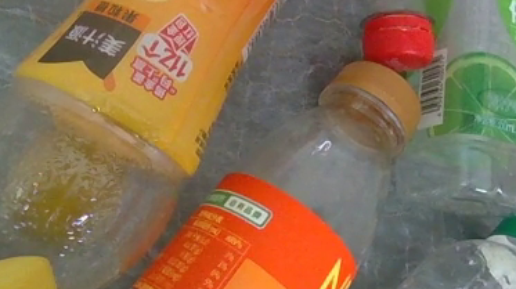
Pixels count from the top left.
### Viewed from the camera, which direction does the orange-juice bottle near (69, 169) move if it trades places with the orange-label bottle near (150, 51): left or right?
Right.

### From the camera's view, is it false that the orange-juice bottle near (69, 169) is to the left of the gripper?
No.

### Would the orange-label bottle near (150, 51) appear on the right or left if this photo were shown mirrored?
Right.

